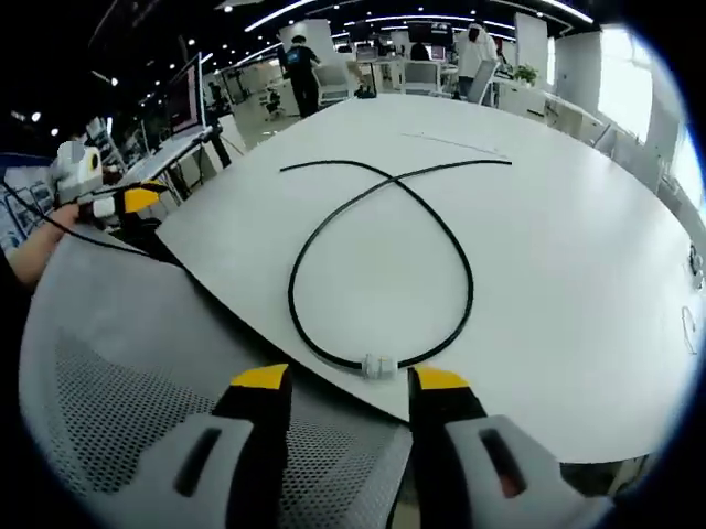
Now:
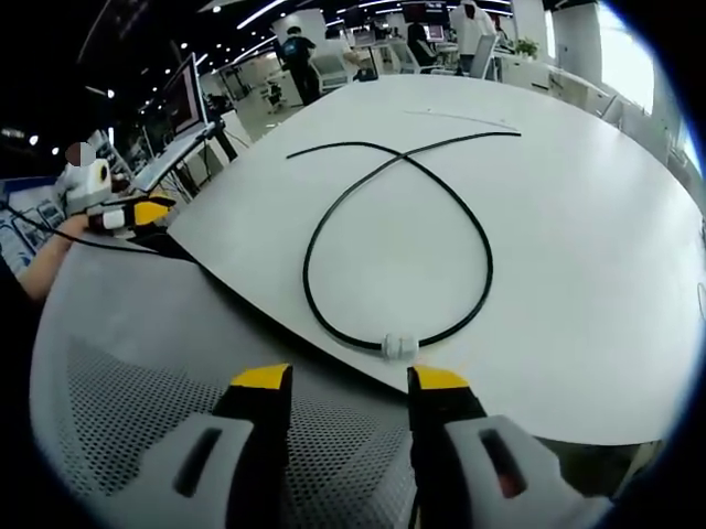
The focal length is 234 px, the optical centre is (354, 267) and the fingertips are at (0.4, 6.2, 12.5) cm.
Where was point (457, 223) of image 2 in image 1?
[441, 249]
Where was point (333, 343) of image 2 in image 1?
[315, 359]
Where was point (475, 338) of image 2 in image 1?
[455, 360]
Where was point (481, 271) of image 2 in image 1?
[462, 297]
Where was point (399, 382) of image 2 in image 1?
[379, 401]
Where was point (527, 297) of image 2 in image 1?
[508, 321]
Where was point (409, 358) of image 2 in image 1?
[388, 378]
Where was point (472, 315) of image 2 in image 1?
[452, 339]
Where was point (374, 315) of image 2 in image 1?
[355, 336]
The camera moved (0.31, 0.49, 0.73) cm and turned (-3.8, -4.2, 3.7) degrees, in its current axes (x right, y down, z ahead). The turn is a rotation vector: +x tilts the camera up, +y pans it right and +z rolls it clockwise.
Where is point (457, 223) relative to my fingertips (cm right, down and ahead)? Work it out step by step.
Same point in image 1: (441, 249)
Lens distortion: small
Without the rotation = (441, 249) rotated by (3.8, 4.2, -3.7) degrees = (460, 226)
Disparity in x = 460 - 457 = 3 px, too small to triangulate
Depth ≈ 27.1 cm
Right of the camera ≈ 13.0 cm
Down from the camera ≈ -5.6 cm
Offset = (right, down, depth) - fingertips = (13.0, -5.6, 27.1) - (0.4, 6.2, 12.5) = (12.6, -11.8, 14.6) cm
Between the fingers? no
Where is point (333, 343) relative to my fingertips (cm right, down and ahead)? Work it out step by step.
Same point in image 1: (315, 359)
Lens distortion: small
Without the rotation = (315, 359) rotated by (3.8, 4.2, -3.7) degrees = (338, 343)
Disparity in x = 338 - 333 = 5 px, too small to triangulate
Depth ≈ 22.5 cm
Right of the camera ≈ -2.1 cm
Down from the camera ≈ 7.6 cm
Offset = (right, down, depth) - fingertips = (-2.1, 7.6, 22.5) - (0.4, 6.2, 12.5) = (-2.5, 1.4, 10.0) cm
Between the fingers? no
